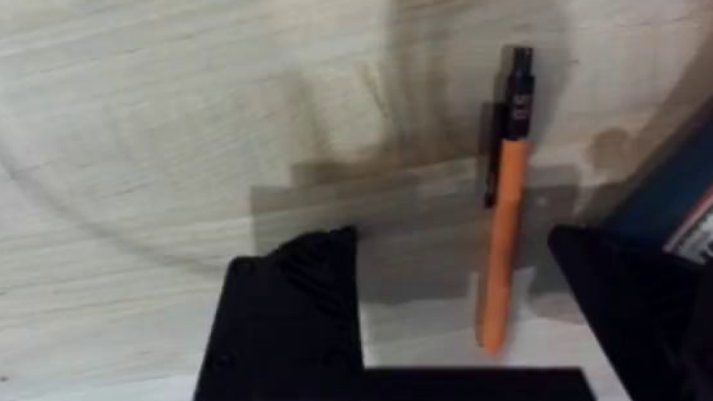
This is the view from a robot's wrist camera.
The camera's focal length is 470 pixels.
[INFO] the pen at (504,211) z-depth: 0.195 m.
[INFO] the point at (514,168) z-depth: 0.186 m.
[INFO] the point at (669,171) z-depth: 0.190 m.
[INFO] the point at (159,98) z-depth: 0.176 m.
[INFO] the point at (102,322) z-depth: 0.220 m.
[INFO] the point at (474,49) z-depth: 0.175 m.
